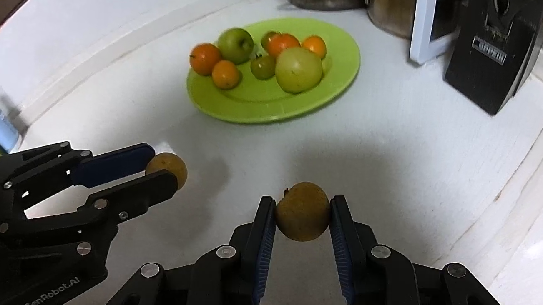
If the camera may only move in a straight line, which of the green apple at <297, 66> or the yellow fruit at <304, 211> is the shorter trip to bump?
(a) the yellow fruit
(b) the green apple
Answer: a
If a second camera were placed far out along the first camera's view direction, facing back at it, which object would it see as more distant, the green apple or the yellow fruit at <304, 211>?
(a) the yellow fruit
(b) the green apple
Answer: a
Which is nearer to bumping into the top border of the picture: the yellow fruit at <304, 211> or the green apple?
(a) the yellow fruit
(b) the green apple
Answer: b
